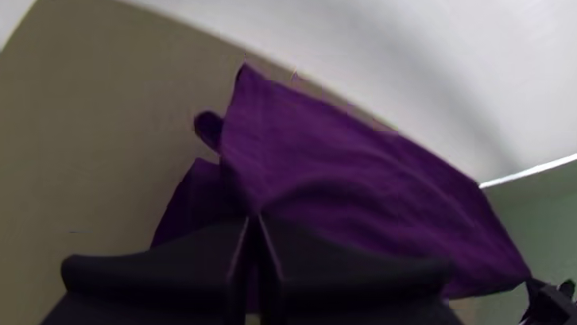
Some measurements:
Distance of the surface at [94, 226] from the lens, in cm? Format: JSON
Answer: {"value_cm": 21.3}
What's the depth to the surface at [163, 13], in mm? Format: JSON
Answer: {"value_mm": 295}
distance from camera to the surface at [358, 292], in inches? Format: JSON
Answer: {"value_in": 1.6}
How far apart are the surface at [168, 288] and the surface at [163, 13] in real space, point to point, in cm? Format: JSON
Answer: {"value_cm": 36.5}
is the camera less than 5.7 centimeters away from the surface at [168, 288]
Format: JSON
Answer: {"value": true}
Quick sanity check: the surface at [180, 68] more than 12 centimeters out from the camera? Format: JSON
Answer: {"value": true}
